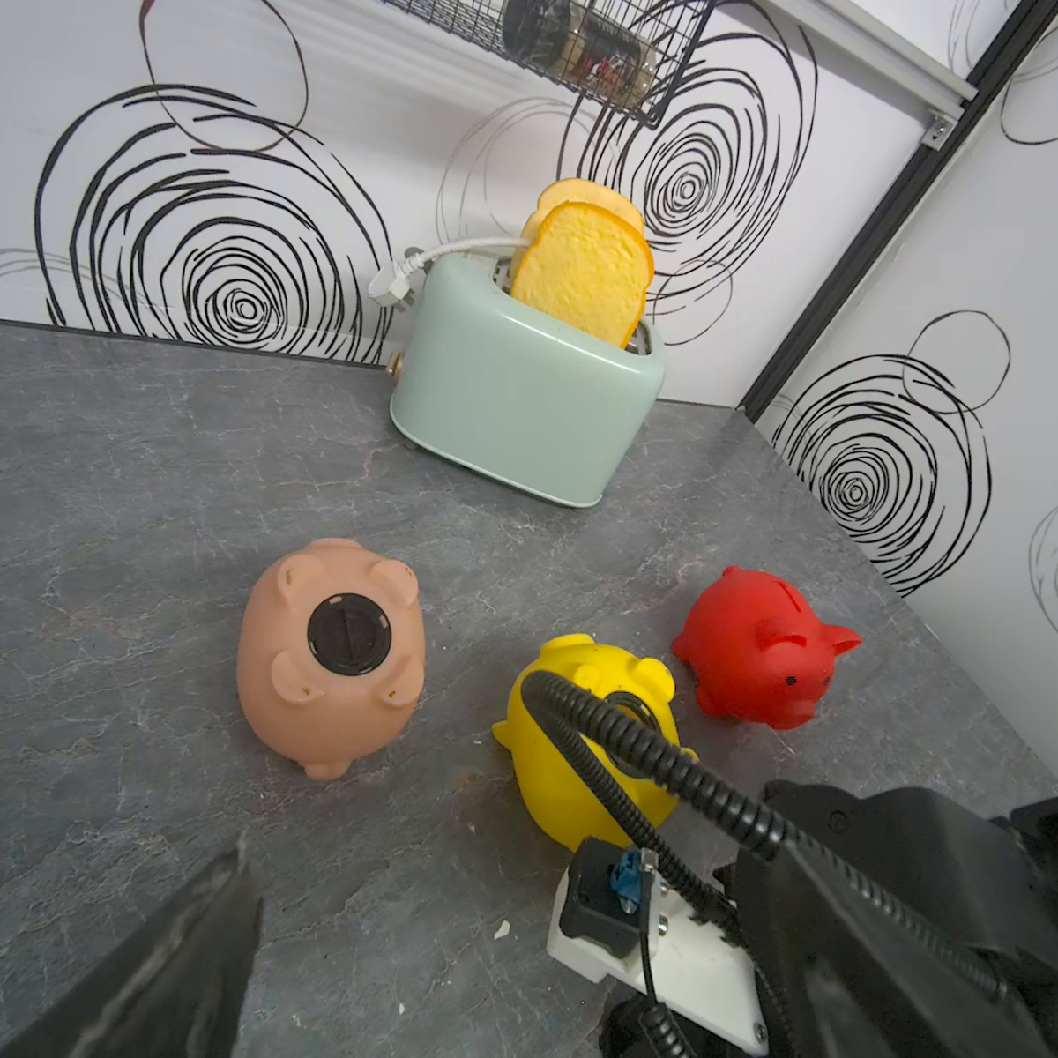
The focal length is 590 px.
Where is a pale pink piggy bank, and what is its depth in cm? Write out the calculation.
Pixel: (331, 626)
Endpoints: (237, 656), (423, 662)
Apparent span = √((423 − 237)² + (662 − 656)²) = 186 px
Actual span ≈ 9.5 cm
Depth = focal length × actual span ÷ apparent span = 590 × 9.5 ÷ 186 = 30.1 cm
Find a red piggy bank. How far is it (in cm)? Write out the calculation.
Pixel: (760, 648)
Endpoints: (718, 716), (798, 592)
Apparent span = √((798 − 718)² + (716 − 592)²) = 148 px
Actual span ≈ 11.1 cm
Depth = focal length × actual span ÷ apparent span = 590 × 11.1 ÷ 148 = 44.2 cm
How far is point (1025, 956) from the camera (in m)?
0.150
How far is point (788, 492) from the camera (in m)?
0.811
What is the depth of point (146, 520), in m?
0.424
